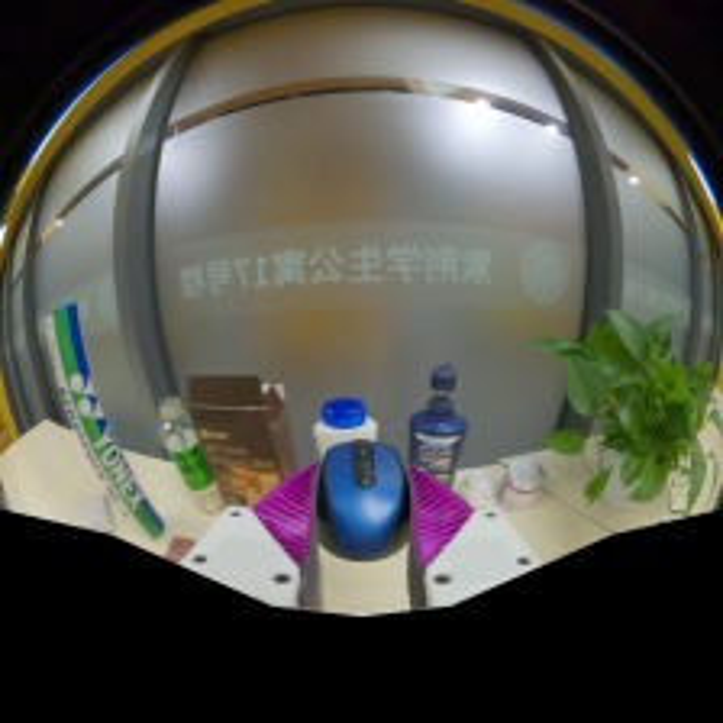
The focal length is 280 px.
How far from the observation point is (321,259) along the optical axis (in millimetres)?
456

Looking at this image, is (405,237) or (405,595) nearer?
(405,595)

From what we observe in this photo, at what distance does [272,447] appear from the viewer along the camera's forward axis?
32.7 cm

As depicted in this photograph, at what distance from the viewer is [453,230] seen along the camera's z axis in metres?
0.435

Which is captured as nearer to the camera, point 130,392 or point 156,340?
point 156,340

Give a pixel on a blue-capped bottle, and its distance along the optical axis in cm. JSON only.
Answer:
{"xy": [440, 421], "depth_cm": 35.0}

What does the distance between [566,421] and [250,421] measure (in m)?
0.706

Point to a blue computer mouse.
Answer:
[359,495]

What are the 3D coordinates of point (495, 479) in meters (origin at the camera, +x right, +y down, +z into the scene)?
(0.250, 0.223, 0.454)

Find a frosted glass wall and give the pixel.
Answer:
(356, 227)

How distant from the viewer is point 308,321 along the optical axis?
49.4 centimetres

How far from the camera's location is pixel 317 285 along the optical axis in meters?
0.472

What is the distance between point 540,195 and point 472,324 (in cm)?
31.3

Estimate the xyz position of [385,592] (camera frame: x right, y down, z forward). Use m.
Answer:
(0.031, 0.299, 0.269)

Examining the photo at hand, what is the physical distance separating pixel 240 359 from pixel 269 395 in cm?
21.0

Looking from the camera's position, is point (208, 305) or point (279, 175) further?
point (208, 305)

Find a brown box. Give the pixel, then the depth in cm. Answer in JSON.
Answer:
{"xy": [234, 424], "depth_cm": 31.5}

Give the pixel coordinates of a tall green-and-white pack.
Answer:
[98, 414]

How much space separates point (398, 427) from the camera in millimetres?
575

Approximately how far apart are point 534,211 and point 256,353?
0.609 meters

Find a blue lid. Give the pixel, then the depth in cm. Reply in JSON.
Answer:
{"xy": [343, 414], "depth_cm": 33.7}

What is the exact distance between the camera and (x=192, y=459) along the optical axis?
0.346 m

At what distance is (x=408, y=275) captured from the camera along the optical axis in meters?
0.466
